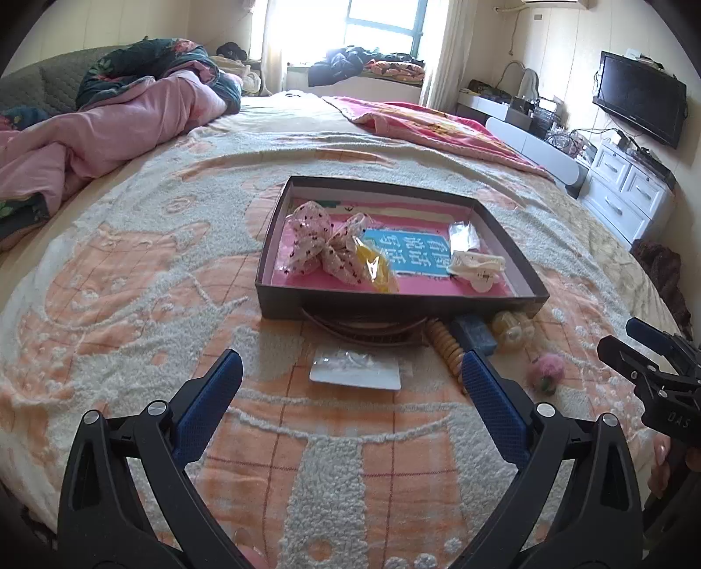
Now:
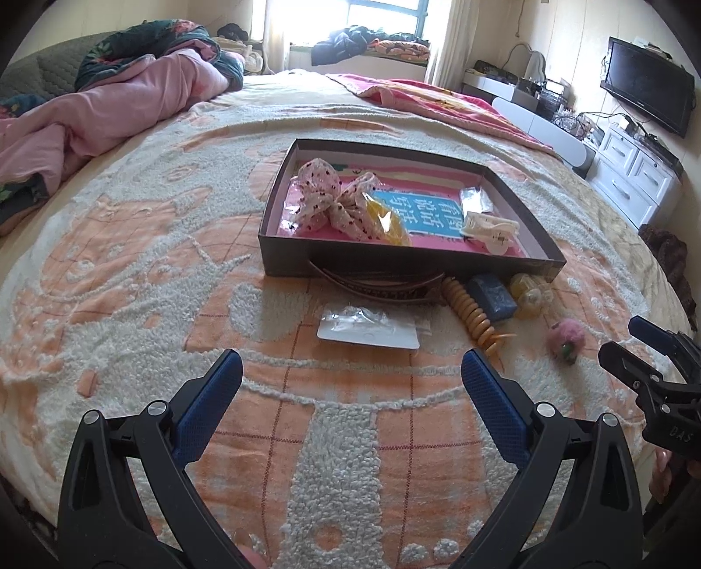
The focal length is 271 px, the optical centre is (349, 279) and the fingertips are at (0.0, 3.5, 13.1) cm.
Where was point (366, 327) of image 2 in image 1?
[353, 370]
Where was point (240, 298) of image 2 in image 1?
[239, 340]
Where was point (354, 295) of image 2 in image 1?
[343, 340]
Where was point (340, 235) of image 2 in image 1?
[331, 280]
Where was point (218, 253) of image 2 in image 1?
[218, 294]
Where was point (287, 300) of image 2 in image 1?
[282, 343]
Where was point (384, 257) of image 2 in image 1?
[371, 303]
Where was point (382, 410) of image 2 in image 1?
[367, 443]
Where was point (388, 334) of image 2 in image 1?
[373, 376]
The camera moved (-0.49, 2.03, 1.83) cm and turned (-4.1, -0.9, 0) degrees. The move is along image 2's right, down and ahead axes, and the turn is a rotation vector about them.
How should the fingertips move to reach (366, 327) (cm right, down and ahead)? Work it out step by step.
Match in image 1: (353, 370)
Lens distortion: too large to triangulate
Depth by eye ≈ 17.1 cm
Right of the camera = (x - centre x) × depth / focal length = (366 - 349) × 17.1 / 271 = 1.1 cm
Down from the camera = (y - centre y) × depth / focal length = (327 - 279) × 17.1 / 271 = 3.0 cm
From the fingertips = (right, down, depth) - fingertips = (1.1, 3.0, 17.1) - (0.0, 3.5, 13.1) = (1.1, -0.5, 4.0) cm
If I closed now, would that point be between the fingertips? no
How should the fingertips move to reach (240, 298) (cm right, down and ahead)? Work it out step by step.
Match in image 1: (239, 340)
Lens distortion: too large to triangulate
Depth by eye ≈ 18.6 cm
Right of the camera ≈ -8.0 cm
Down from the camera ≈ 1.4 cm
From the fingertips = (right, down, depth) - fingertips = (-8.0, 1.4, 18.6) - (0.0, 3.5, 13.1) = (-8.0, -2.1, 5.5) cm
If I closed now, would that point be between the fingertips? no
